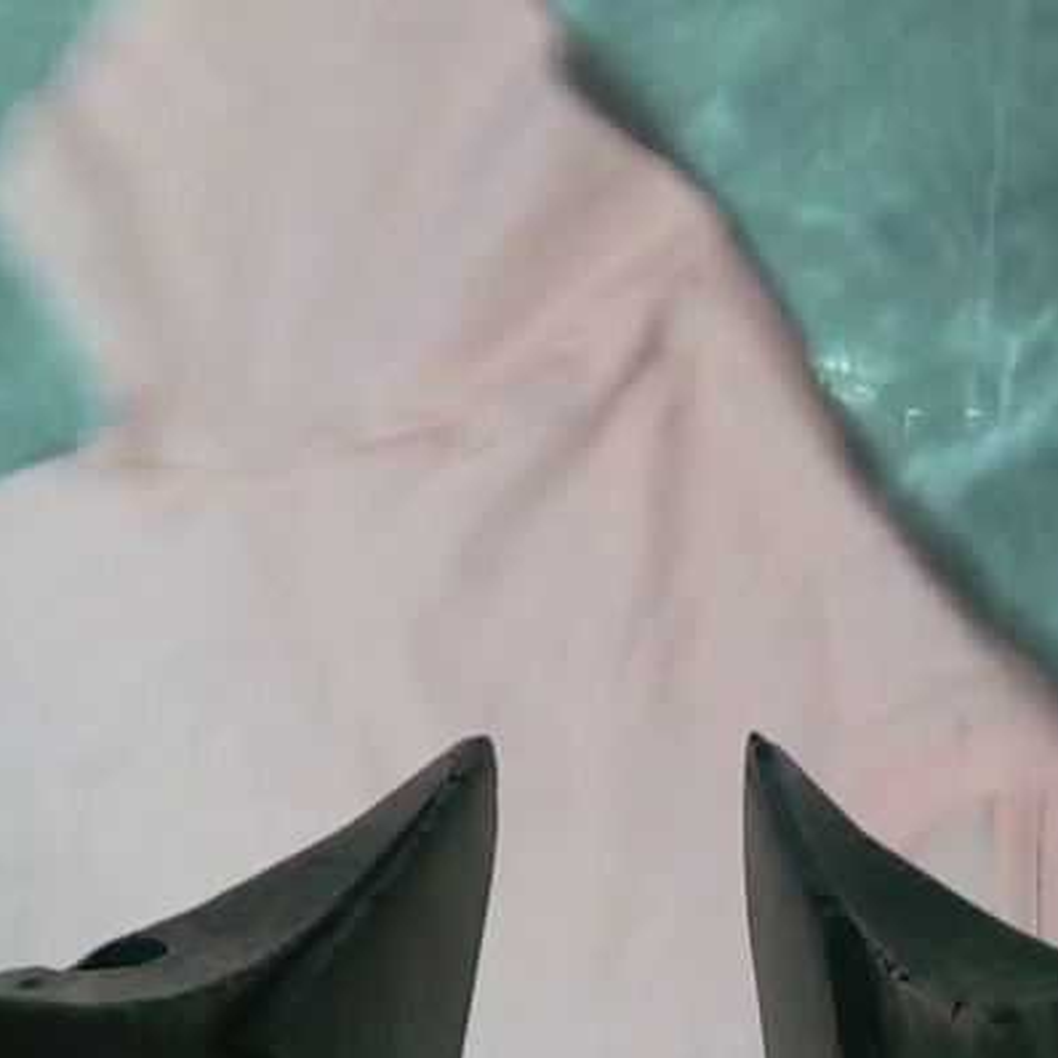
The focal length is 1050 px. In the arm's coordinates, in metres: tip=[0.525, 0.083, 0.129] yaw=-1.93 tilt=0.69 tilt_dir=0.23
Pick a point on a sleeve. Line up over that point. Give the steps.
Sleeve: at (931, 731)
Going straight down, the gripper lands at: (841, 569)
Error right in the picture ≈ 0.024 m
Error up in the picture ≈ -0.038 m
Picture right, in the arm's axes = (cos(yaw), sin(yaw)) = (cos(-1.93), sin(-1.93)) = (-0.352, -0.936)
Picture up, in the arm's axes = (-sin(yaw), cos(yaw)) = (0.936, -0.352)
Move = error right × picture right + error up × picture up = 0.024 × (-0.352, -0.936) + (-0.038) × (0.936, -0.352) = (-0.044, -0.009) m
Goal = tip + move = (0.525, 0.083) + (-0.044, -0.009) = (0.481, 0.074) m
Length of the move = √((-0.044)² + (-0.009)²) = 0.045 m
Already lined up (within 0.02 m)? 0.045 ≥ 0.02, so no
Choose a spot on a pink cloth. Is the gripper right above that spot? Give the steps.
Pink cloth: at (462, 454)
Going straight down, the gripper lands at: (841, 569)
Error right in the picture ≈ -0.106 m
Error up in the picture ≈ 0.022 m
Picture right, in the arm's axes = (cos(yaw), sin(yaw)) = (cos(-1.93), sin(-1.93)) = (-0.352, -0.936)
Picture up, in the arm's axes = (-sin(yaw), cos(yaw)) = (0.936, -0.352)
Move = error right × picture right + error up × picture up = -0.106 × (-0.352, -0.936) + 0.022 × (0.936, -0.352) = (0.058, 0.091) m
Goal = tip + move = (0.525, 0.083) + (0.058, 0.091) = (0.583, 0.174) m
Length of the move = √(0.058² + 0.091²) = 0.108 m
Lined up (within 0.02 m)? 0.108 ≥ 0.02, so no
